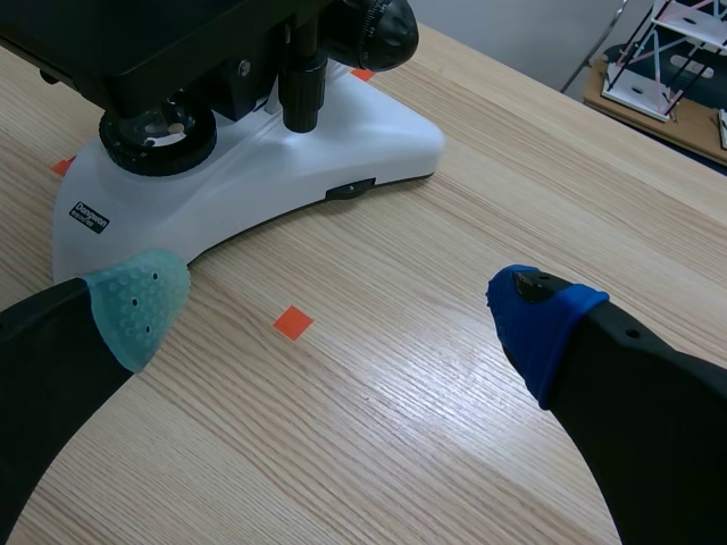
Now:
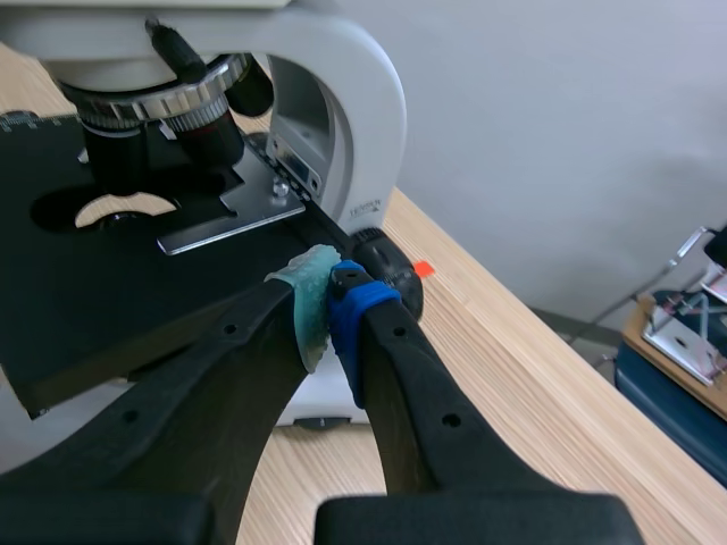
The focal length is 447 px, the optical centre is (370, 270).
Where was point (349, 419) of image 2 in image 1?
[373, 181]
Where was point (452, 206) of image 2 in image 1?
hidden
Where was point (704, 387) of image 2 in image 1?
[663, 124]
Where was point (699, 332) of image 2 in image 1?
[653, 74]
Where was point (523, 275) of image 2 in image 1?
hidden
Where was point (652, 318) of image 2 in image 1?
[607, 75]
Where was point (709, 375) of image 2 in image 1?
[665, 111]
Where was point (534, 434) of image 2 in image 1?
[534, 161]
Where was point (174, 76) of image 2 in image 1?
out of view
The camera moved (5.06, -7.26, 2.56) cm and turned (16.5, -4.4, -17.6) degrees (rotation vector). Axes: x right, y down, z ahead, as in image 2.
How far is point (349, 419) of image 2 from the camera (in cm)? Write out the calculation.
In image 1: (373, 181)
Lens distortion: small
Without the rotation = (373, 181) rotated by (-16.5, 4.4, 17.6) degrees = (414, 319)
Shift in y = 319 - 419 = -100 px
Pixels from centre = 319 - 270 = 49 px
Depth = (focal length × move down - pixels from centre × move ahead) / shift = (447 × (-7.26) - 49 × 2.56) / (-100) = (-3245.22 - 125.44) / (-100) = -3370.66 / (-100) = 33.7 cm
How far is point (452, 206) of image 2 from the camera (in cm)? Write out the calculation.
In image 1: hidden, so can't triangulate
Depth ≈ 122.3 cm
